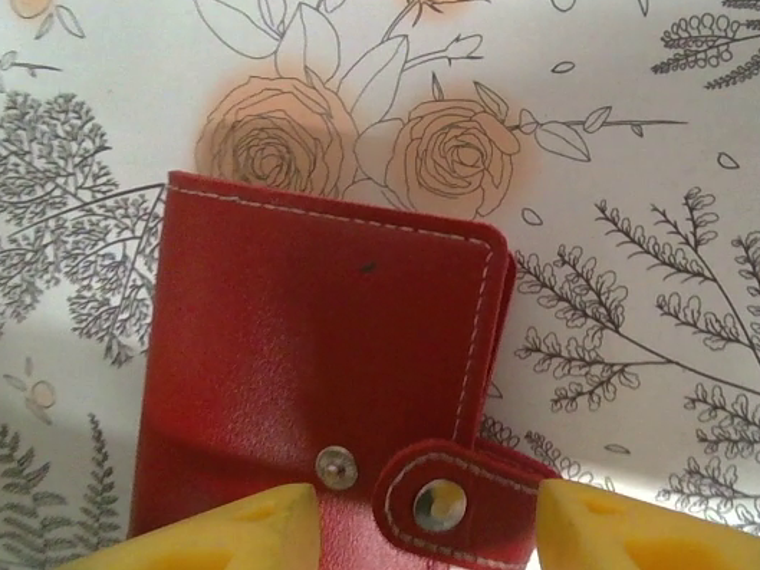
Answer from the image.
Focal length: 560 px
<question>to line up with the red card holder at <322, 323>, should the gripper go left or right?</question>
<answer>Left</answer>
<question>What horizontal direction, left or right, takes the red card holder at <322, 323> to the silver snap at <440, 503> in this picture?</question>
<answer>Right</answer>
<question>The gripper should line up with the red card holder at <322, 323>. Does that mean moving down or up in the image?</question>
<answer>Up</answer>
